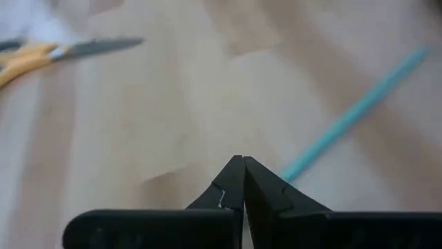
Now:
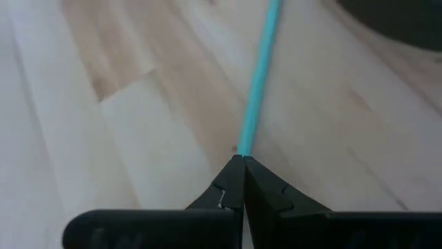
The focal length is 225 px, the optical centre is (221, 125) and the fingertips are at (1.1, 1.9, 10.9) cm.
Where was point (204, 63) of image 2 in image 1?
[334, 45]
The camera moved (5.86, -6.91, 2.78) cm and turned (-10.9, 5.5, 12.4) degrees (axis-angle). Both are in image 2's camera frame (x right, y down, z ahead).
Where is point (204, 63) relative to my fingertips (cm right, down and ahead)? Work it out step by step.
In image 1: (334, 45)
Lens distortion: small
Without the rotation = (334, 45) rotated by (10.9, -5.5, -12.4) degrees = (293, -25)
Parallax in x = 293 - 204 = 89 px
Pixels from centre = 293 - 221 = 72 px
Depth = (focal length * move right - pixels from centre * move ahead) / parallax = (225 * 5.86 - 72 * 2.78) / 89 = (1318.5 - 200.16) / 89 = 1118.34 / 89 = 12.6 cm
Right of the camera = (x - centre x) * depth / focal length = (204 - 221) * 12.6 / 225 = -1.0 cm
Down from the camera = (y - centre y) * depth / focal length = (63 - 125) * 12.6 / 225 = -3.5 cm
Offset = (right, down, depth) - fingertips = (-1.0, -3.5, 12.6) - (1.1, 1.9, 10.9) = (-2.1, -5.4, 1.7) cm
Between the fingers? no
